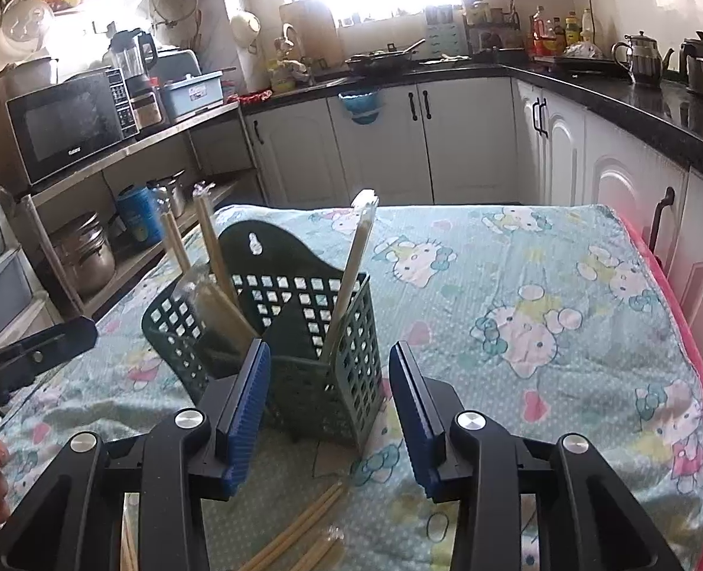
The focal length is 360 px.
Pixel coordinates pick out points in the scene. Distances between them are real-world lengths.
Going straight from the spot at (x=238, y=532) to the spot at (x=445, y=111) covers 1.6 m.
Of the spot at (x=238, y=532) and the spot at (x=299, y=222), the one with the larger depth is the spot at (x=299, y=222).
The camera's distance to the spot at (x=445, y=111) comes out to 1.4 m.
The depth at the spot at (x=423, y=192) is 1.6 m.
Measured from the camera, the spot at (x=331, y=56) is 1.8 m away.
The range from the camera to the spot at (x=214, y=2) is 1.4 m.
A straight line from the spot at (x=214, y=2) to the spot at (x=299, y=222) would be 1.8 m long.
